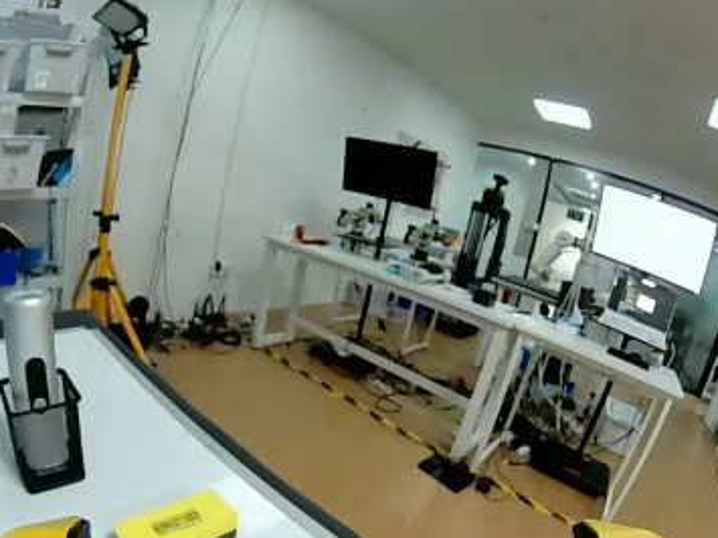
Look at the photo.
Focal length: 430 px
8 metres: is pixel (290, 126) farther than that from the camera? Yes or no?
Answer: no
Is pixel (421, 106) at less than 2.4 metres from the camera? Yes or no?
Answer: no
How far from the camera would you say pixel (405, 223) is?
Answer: about 4.36 metres
